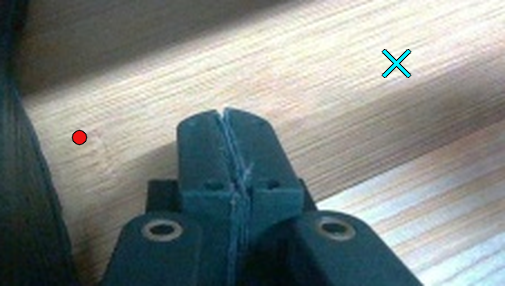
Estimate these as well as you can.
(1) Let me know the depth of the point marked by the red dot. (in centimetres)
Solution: 12.0 centimetres.
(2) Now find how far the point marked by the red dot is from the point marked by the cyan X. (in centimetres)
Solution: 8.6 centimetres.
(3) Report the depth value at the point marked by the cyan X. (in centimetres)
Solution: 13.7 centimetres.
